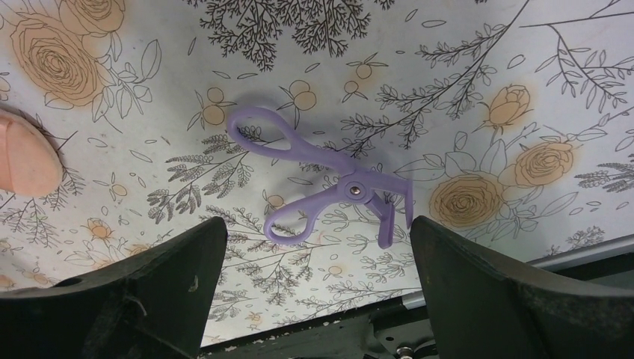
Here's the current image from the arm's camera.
Operator: which one is more distant point 605,188 or point 197,228
Robot: point 605,188
Operator: which one is more distant point 264,235 or the purple eyelash curler @ 356,189
Robot: point 264,235
Operator: which one is more distant point 46,45 or point 297,271
Robot: point 297,271
Operator: Tell me the distance between the camera and point 571,238. A rough figure will do.
Robot: 187 millimeters
Operator: Can you tell how far point 35,130 is from the camera? A rough figure will do.
Robot: 175 millimeters
Operator: Judging from the image, how far is the purple eyelash curler @ 356,189 from point 197,228? A rough figure will do.
Robot: 79 millimeters
Operator: Point 297,271 is how far from point 46,45? A rough figure will do.
Robot: 187 millimeters
